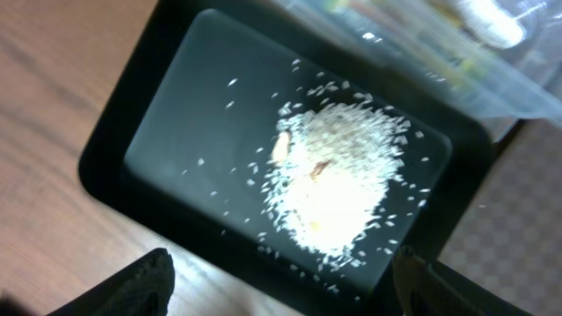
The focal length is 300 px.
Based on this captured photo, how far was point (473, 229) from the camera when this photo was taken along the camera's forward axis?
0.825 feet

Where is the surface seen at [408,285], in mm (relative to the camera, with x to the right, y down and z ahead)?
(35, 34, 79)

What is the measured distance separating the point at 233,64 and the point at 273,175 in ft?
0.330

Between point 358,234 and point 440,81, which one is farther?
point 358,234

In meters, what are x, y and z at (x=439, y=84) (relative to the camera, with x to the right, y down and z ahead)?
(0.122, -0.057, 0.226)

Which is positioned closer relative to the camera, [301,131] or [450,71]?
[450,71]

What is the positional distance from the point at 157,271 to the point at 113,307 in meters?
0.020

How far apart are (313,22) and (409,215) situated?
0.594ft

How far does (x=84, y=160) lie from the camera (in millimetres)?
218

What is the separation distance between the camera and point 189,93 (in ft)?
0.834

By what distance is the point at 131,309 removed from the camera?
0.074 m

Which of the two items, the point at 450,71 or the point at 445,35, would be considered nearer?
the point at 445,35

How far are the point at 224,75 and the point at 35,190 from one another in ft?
0.663

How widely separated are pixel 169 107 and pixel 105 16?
3.84 inches

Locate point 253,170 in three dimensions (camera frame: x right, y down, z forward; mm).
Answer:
(-24, 11, 255)

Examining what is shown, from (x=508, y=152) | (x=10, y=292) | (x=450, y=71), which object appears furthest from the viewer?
(x=10, y=292)

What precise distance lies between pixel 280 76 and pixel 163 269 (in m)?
0.193

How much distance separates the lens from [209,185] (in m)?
0.257

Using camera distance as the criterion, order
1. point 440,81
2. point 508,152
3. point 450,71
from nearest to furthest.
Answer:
point 450,71
point 440,81
point 508,152

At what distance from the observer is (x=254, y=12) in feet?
0.752

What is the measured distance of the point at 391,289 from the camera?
0.797 ft

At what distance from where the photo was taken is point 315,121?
0.820 feet

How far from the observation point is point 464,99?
22.2 cm
